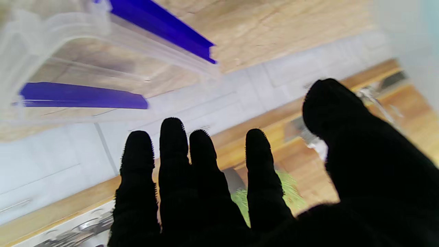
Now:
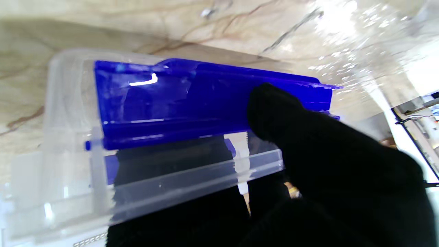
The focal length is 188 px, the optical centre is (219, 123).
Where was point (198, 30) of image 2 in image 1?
out of view
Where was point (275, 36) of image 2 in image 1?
out of view
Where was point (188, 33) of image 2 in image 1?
out of view
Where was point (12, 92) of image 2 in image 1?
out of view
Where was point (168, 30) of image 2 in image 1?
out of view
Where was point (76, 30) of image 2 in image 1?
out of view
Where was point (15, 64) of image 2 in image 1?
out of view
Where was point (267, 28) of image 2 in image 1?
out of view
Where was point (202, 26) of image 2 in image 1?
out of view
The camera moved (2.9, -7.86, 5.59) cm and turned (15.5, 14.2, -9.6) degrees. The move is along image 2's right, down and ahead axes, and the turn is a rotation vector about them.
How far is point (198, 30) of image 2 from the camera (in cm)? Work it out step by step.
Match in image 1: out of view, so can't triangulate
Depth ≈ 9.8 cm
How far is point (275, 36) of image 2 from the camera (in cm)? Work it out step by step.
Match in image 1: out of view, so can't triangulate
Depth ≈ 12.0 cm
